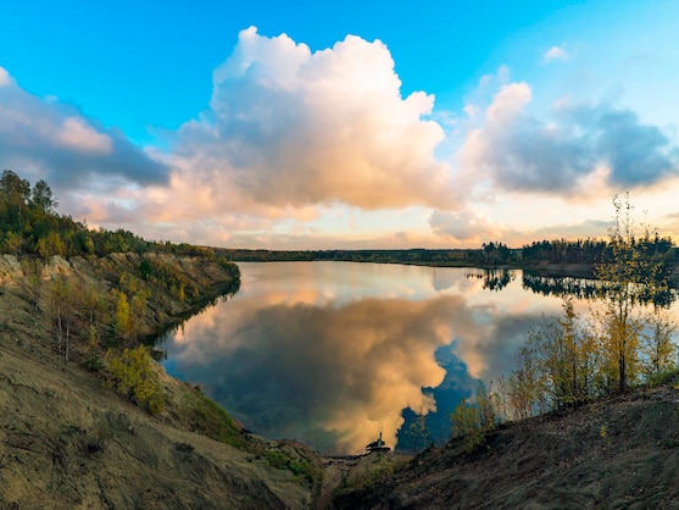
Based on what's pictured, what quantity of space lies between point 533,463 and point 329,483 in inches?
733

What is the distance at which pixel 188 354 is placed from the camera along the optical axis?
65.5m

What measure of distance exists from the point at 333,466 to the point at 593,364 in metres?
26.4

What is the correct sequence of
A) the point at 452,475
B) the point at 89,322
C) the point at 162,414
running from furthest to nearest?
the point at 89,322 → the point at 162,414 → the point at 452,475

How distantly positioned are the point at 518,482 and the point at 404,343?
54732mm

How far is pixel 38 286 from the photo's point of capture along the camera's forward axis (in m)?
56.1

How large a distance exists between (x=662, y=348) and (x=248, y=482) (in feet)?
117

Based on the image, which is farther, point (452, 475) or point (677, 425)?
point (452, 475)

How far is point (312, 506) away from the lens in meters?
26.2

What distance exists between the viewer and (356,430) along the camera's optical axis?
40.1 meters

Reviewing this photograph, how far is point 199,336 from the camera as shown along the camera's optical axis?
256ft

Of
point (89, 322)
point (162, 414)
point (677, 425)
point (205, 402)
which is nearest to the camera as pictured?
point (677, 425)

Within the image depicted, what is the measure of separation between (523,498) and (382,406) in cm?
3213

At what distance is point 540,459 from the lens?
58.1 ft

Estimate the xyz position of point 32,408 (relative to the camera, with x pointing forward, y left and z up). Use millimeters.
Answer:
(20625, 19096, -9563)

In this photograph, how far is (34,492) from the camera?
51.5 feet

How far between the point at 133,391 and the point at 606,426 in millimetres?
35619

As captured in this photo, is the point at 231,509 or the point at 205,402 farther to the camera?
the point at 205,402

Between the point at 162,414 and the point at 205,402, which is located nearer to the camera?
the point at 162,414

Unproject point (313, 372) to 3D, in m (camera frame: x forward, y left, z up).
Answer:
(55.57, 4.25, -19.56)

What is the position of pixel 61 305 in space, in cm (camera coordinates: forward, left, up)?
(4618, 3860, -715)

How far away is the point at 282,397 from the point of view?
47659 mm

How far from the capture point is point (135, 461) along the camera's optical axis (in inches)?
853
